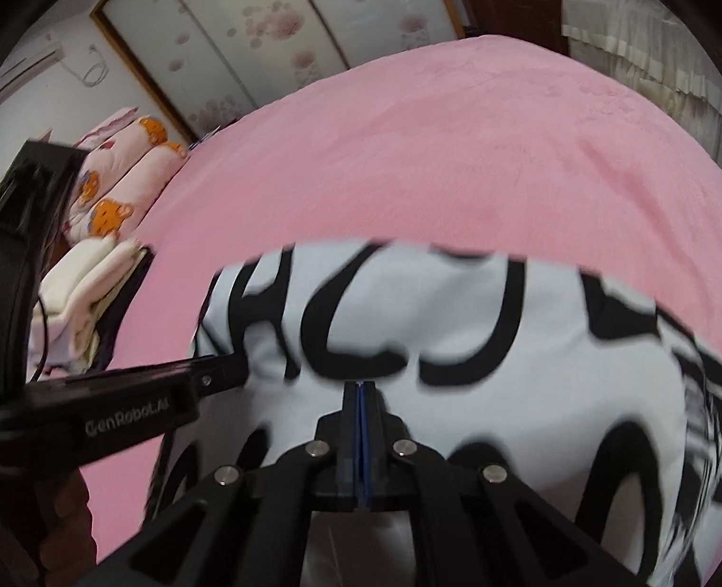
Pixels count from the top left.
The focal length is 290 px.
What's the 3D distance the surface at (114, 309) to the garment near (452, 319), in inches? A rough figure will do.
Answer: 22
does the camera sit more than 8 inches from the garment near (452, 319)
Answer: Nope.
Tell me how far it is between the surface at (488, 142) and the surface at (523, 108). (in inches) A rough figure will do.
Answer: 5
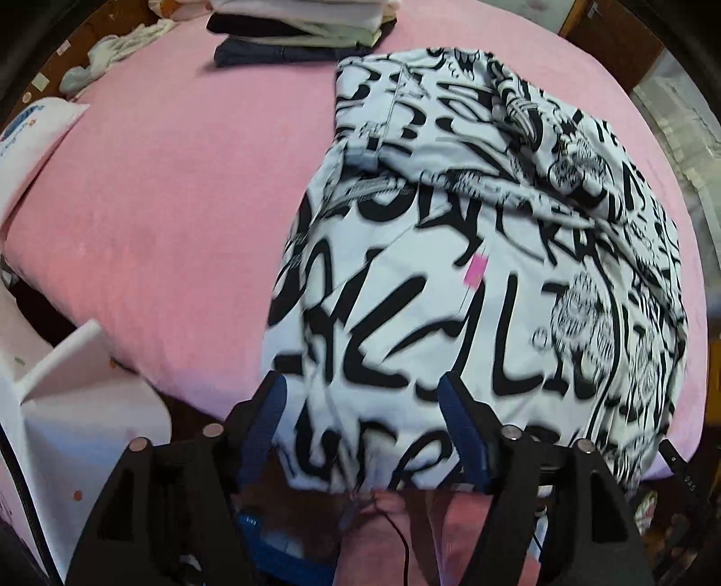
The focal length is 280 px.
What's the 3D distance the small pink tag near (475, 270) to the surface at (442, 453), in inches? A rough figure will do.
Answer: 6
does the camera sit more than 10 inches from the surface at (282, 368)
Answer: Nope.
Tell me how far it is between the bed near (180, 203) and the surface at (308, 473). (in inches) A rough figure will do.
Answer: 11
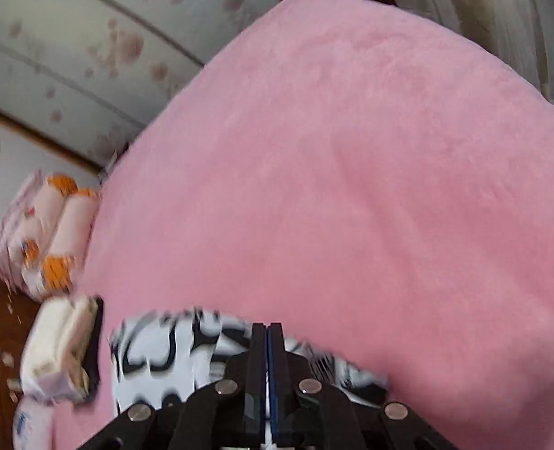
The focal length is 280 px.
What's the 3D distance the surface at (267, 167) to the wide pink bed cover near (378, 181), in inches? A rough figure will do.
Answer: 7
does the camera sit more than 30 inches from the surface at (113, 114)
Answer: Yep.
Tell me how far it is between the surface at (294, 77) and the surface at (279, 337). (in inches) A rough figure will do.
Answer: 20
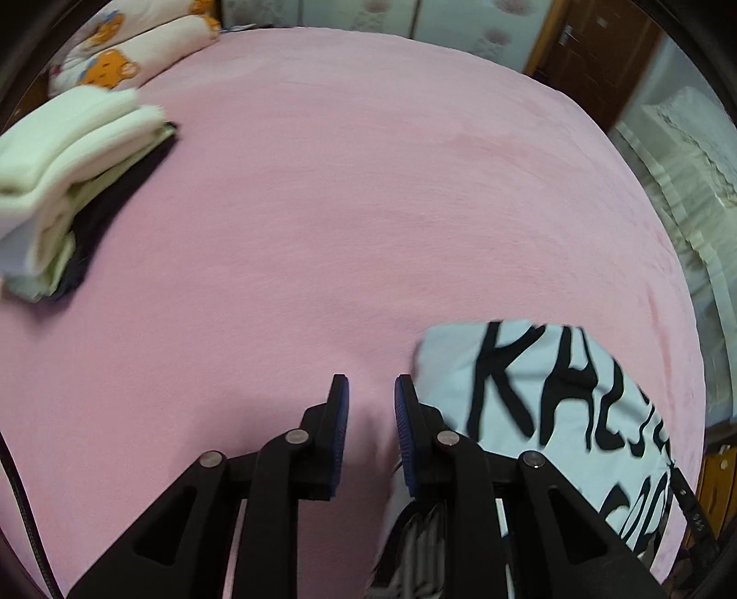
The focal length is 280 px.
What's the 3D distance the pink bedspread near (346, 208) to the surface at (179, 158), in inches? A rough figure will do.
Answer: 9
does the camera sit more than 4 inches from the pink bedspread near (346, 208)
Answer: Yep.
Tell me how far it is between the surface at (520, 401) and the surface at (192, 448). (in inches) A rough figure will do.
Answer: 9
